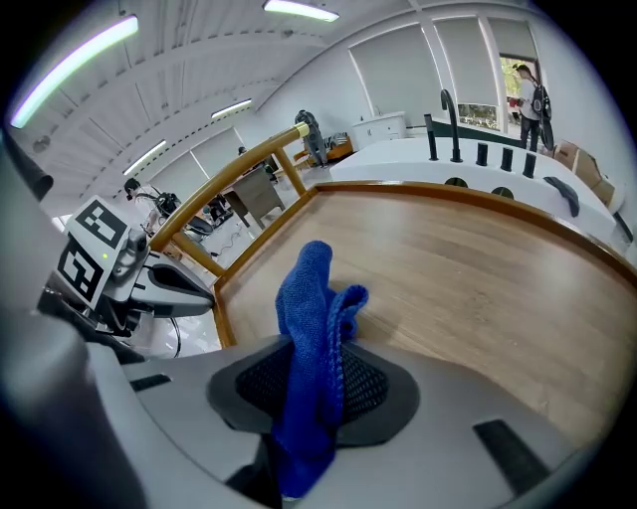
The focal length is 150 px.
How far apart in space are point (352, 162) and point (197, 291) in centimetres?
95.7

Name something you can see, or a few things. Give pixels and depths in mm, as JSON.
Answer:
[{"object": "blue cloth", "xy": [307, 298], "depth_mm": 103}]

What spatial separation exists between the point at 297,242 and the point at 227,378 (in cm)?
18.9

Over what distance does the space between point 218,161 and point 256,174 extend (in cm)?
370.3

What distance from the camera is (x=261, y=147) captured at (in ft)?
0.71

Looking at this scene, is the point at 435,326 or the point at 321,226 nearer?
the point at 435,326

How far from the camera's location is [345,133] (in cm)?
289.7

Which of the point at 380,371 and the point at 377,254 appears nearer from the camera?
the point at 380,371

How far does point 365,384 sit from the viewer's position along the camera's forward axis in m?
0.06

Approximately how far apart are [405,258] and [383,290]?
38mm

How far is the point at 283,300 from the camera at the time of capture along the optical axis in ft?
0.35

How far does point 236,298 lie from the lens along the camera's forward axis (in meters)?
0.20

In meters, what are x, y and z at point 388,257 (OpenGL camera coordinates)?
(0.069, 0.005, -0.134)

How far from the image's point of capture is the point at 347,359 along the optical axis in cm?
8.1

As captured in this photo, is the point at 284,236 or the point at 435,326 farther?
the point at 284,236

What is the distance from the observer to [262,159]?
0.23 m

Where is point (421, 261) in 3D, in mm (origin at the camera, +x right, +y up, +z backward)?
(92, 1, -116)

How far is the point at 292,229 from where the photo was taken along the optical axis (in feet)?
0.82
